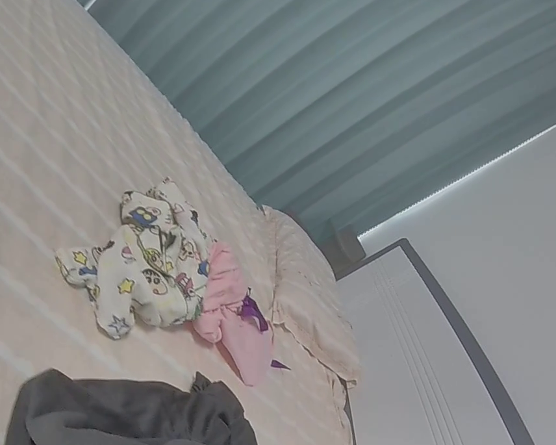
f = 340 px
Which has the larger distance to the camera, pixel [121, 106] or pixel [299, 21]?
pixel [299, 21]

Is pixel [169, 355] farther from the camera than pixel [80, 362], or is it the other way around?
pixel [169, 355]

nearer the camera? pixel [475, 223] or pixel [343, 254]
pixel [475, 223]

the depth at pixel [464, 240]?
1.31 m

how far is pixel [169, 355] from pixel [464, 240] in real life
1.27 m

